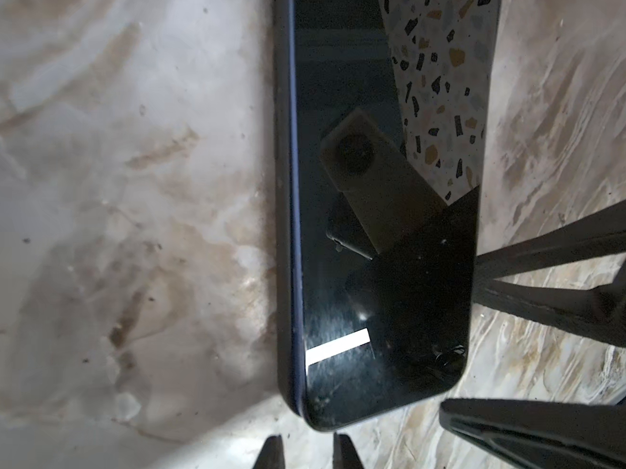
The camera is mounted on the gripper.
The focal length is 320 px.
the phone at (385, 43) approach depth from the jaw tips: 48 millimetres
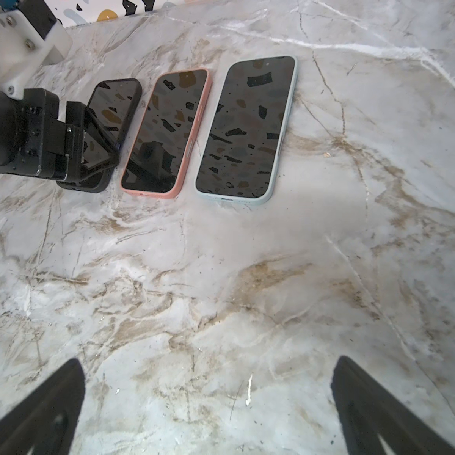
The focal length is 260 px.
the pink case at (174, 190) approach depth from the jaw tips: 178 millimetres
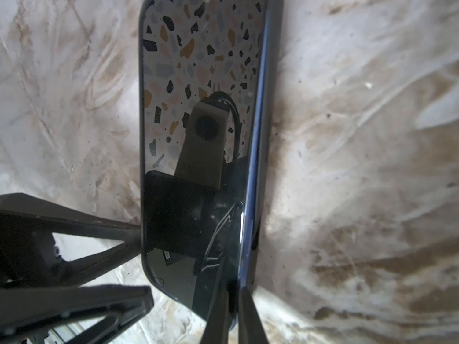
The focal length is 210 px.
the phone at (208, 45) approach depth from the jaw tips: 45 millimetres
